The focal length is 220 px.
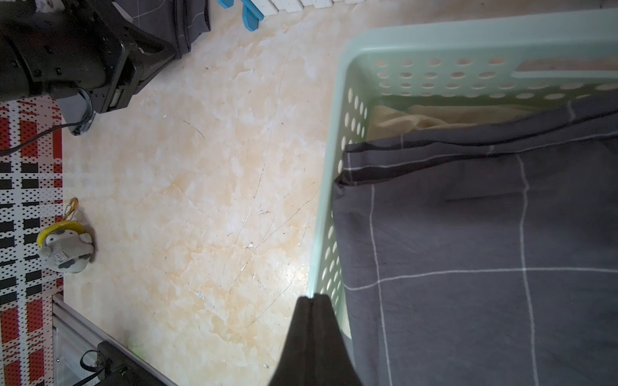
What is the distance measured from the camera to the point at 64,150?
0.45 metres

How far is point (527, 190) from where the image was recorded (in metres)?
0.11

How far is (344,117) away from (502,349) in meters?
0.15

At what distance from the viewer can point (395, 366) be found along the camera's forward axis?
5.65 inches

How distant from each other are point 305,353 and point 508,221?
121mm

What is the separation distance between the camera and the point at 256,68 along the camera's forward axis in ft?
0.83

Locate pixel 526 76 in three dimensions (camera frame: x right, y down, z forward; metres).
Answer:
(0.115, -0.057, 0.114)

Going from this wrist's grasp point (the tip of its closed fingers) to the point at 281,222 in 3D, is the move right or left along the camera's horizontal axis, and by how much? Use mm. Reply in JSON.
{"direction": "left", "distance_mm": 32}

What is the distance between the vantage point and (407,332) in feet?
0.46

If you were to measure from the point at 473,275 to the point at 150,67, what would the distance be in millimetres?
338

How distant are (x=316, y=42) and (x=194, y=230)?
0.27 m

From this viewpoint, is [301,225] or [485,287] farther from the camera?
[301,225]

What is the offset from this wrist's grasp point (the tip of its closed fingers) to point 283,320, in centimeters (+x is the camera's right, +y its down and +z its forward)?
(-2.9, 9.0, 15.8)

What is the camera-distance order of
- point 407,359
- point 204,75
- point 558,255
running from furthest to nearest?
1. point 204,75
2. point 407,359
3. point 558,255

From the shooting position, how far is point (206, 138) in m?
0.29

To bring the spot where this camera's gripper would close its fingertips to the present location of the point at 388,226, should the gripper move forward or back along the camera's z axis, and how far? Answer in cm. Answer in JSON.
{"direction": "forward", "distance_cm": 4.0}

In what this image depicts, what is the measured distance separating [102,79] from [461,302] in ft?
1.12

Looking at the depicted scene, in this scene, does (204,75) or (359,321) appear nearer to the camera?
(359,321)

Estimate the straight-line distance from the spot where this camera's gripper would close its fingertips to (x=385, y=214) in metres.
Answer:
0.07

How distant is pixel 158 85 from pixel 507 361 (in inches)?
17.91

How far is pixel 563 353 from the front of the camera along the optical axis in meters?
0.11

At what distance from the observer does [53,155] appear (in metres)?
0.45

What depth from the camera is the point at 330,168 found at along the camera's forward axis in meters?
0.13

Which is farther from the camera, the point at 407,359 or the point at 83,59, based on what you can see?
the point at 83,59

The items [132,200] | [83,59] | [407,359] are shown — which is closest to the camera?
[407,359]

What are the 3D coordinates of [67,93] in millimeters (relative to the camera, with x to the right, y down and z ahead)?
(-225, -85, 201)

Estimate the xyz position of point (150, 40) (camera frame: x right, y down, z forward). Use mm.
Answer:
(-175, -156, 239)
